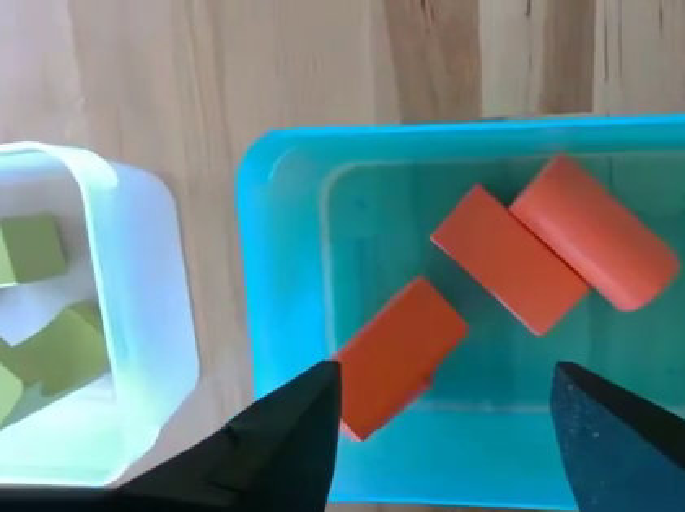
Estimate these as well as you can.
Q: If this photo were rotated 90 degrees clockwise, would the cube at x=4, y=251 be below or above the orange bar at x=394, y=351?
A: above
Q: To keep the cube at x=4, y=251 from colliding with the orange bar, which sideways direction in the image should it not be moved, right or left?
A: right
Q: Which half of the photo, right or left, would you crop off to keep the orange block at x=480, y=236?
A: left
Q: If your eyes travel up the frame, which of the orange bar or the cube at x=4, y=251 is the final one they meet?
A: the cube
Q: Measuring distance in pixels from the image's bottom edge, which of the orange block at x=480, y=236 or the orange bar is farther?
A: the orange block
